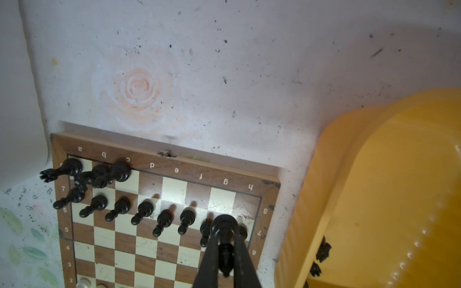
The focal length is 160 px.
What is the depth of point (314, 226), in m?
0.118
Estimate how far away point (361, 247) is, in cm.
18.3
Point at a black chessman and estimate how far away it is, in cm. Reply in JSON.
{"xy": [71, 167], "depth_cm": 16.1}
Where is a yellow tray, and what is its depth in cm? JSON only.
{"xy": [380, 196], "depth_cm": 16.6}
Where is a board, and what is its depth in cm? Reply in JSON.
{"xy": [112, 253], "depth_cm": 19.5}
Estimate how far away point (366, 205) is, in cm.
17.0
